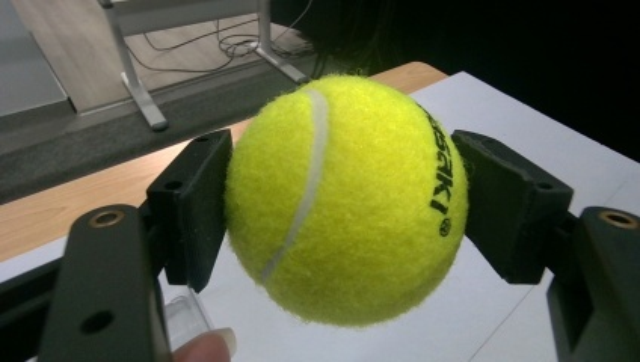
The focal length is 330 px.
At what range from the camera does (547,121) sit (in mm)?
528

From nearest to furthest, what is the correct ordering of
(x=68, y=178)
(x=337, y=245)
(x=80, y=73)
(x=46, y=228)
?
1. (x=337, y=245)
2. (x=46, y=228)
3. (x=68, y=178)
4. (x=80, y=73)

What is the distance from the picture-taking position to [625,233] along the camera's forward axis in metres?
0.066

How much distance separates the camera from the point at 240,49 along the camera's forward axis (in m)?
2.116

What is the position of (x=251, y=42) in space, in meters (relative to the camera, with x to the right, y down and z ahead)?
(-0.456, -0.918, 2.167)

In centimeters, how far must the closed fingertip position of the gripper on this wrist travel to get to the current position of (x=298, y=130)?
4.5

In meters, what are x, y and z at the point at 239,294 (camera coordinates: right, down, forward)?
(-0.070, 0.098, 0.281)

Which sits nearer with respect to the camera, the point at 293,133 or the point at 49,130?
the point at 293,133

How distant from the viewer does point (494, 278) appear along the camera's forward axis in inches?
12.56

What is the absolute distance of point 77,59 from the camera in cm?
184.7

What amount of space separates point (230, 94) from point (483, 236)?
71.04 inches

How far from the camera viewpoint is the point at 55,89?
4.807 feet

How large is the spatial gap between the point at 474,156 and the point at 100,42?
2.521m

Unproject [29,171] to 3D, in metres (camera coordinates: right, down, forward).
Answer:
(-1.122, -0.039, 1.254)

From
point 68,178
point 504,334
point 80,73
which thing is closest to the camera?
point 504,334

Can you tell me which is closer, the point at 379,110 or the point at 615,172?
the point at 379,110

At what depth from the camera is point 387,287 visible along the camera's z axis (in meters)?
0.065

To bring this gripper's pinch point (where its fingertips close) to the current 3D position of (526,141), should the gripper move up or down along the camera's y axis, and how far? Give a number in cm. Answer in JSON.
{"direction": "up", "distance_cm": 5.5}

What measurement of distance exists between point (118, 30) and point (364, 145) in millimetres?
1732

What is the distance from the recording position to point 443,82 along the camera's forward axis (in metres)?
0.586

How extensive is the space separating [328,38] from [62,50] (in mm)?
1558

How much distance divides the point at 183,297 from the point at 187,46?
218.0cm

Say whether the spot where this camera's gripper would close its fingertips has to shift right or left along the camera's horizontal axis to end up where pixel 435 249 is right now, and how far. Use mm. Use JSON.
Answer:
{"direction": "right", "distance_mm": 18}

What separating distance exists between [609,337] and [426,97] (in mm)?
535

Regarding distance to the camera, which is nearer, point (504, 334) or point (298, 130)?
point (298, 130)

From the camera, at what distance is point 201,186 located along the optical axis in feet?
0.255

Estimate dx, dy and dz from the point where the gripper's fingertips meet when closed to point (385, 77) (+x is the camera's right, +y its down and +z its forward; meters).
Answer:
(0.119, -0.192, 0.512)
